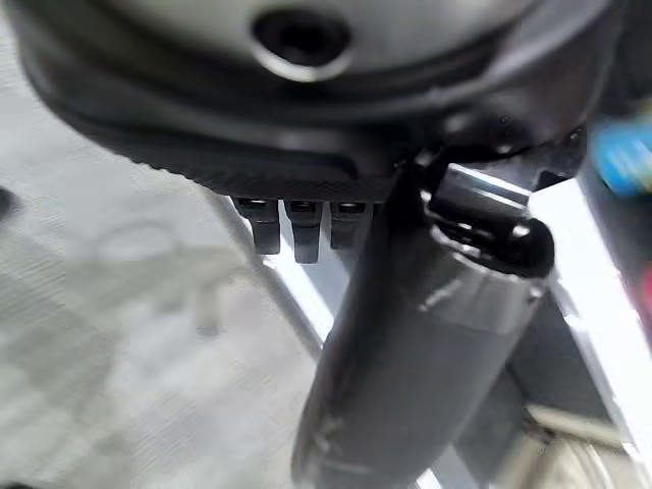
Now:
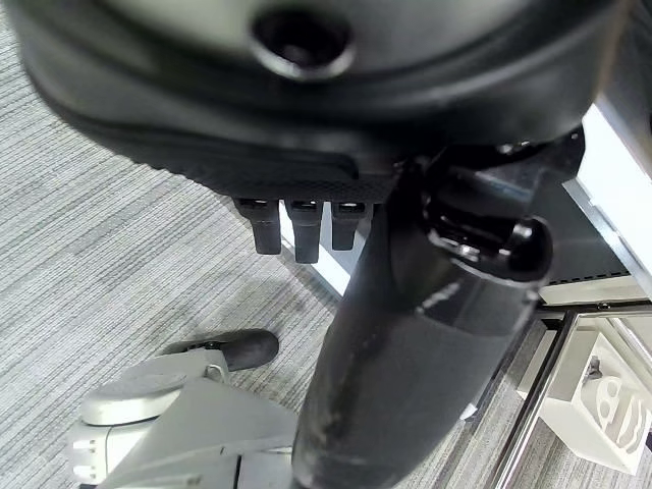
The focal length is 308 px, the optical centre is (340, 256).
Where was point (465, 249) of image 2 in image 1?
moved
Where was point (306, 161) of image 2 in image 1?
on the gripper
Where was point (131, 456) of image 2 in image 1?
out of view
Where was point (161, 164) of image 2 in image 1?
on the gripper
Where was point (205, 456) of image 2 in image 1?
out of view
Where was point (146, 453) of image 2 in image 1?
out of view
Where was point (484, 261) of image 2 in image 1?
on the gripper
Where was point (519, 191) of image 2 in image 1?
on the gripper
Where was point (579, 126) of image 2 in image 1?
on the gripper
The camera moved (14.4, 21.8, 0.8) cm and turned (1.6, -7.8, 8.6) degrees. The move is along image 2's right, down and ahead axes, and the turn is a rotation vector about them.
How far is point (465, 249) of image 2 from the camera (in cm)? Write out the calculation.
Same point in image 1: it moved, so can't triangulate
Estimated depth ≈ 6.6 cm
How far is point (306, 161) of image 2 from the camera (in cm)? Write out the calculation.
Same point in image 1: it moves with the camera, so can't triangulate
Estimated depth ≈ 6.5 cm
